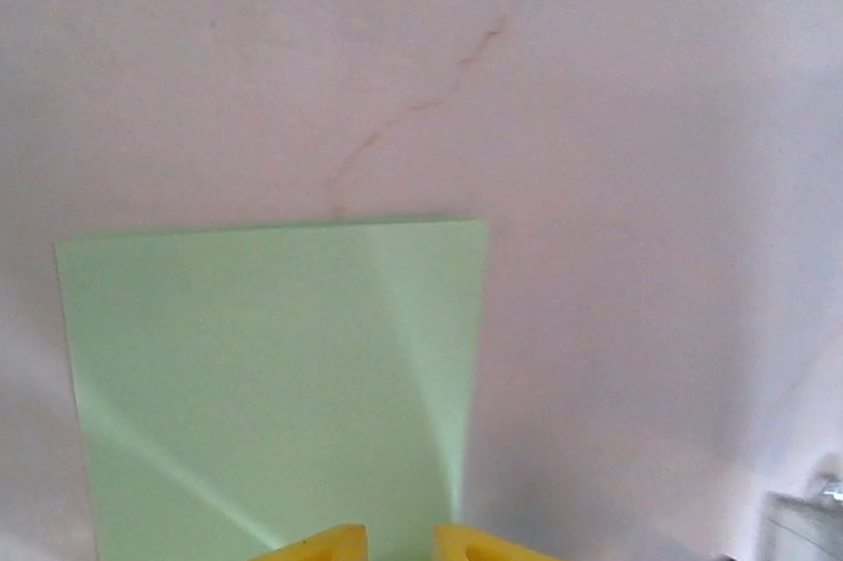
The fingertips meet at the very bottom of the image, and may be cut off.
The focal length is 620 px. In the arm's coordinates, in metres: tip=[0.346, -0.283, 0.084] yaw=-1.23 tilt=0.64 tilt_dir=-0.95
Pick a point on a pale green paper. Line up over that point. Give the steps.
Pale green paper: pixel (271, 375)
Spot straight below the gripper: (241, 420)
Error right in the image ≈ 0.008 m
Error up in the image ≈ 0.010 m
Image right, in the arm's axes = (cos(yaw), sin(yaw)) = (cos(-1.23), sin(-1.23)) = (0.334, -0.942)
Image up, in the arm's axes = (-sin(yaw), cos(yaw)) = (0.942, 0.334)
Move = error right × image right + error up × image up = 0.008 × (0.334, -0.942) + 0.010 × (0.942, 0.334) = (0.012, -0.004) m
Goal = tip + move = (0.346, -0.283) + (0.012, -0.004) = (0.358, -0.287) m
Length of the move = √(0.012² + (-0.004)²) = 0.013 m
Lined up already (within 0.02 m)? 0.013 < 0.02, so yes
